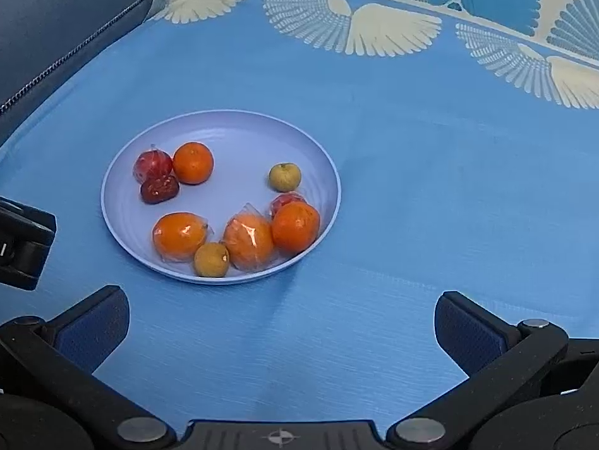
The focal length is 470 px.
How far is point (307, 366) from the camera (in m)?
0.30
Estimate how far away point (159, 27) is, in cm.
64.1
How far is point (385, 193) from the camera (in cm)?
42.4
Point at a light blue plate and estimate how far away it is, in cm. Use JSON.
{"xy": [246, 143], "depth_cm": 45.1}
